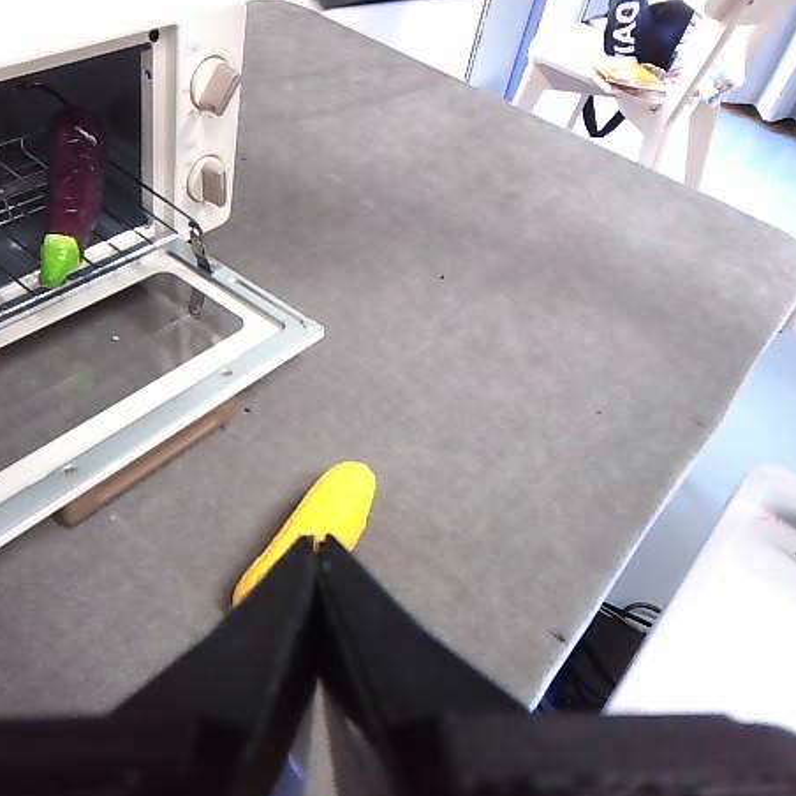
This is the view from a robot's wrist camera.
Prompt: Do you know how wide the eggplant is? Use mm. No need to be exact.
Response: 36 mm

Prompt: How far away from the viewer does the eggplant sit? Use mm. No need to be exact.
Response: 542 mm

